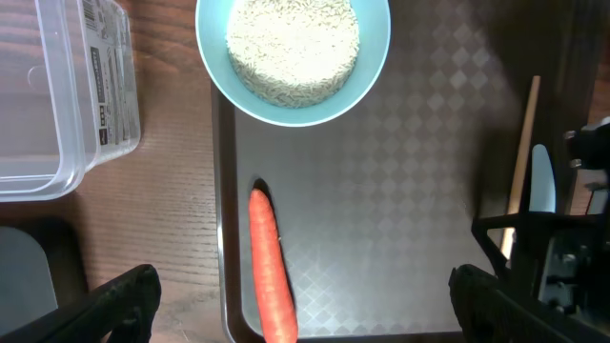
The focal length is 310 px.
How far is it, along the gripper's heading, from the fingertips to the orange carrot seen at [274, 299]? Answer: Ignoring sideways offset, the orange carrot seen at [274, 299] is ahead of the fingertips along the gripper's axis by 10.8 cm.
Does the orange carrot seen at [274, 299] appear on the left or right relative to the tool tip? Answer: Relative to the gripper, the orange carrot seen at [274, 299] is on the left.
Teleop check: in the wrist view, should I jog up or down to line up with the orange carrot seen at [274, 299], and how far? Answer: Seen from the wrist camera, the orange carrot seen at [274, 299] sits off the gripper axis vertically, at 13.0 cm down.
